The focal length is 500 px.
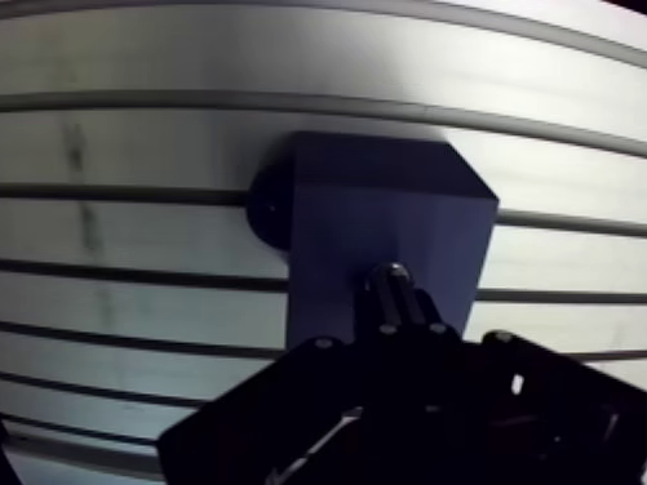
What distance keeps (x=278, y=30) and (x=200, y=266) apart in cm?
13.0

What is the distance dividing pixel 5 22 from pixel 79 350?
8.12 inches

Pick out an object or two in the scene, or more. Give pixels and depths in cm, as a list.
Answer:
- blue block (372,213): 17.2 cm

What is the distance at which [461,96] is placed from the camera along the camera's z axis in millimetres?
222

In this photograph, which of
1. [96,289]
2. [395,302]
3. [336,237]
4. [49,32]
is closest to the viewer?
[395,302]

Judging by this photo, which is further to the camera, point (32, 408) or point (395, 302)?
point (32, 408)

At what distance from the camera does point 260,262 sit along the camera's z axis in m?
0.262

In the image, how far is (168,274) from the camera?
0.883 feet

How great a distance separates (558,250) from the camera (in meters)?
0.264

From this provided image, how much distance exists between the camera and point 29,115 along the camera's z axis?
0.216 metres

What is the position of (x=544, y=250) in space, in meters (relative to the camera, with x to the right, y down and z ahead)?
(0.126, 0.005, 0.264)

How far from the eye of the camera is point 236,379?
0.992 feet

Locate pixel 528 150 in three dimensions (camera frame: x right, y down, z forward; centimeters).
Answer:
(10.5, -4.7, 23.6)

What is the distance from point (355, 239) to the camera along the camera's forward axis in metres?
0.177

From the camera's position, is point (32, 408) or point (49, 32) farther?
point (32, 408)

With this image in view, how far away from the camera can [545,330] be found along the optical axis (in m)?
0.292

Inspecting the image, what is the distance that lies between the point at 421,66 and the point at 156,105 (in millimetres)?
127

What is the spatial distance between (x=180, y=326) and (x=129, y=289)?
1.47 inches
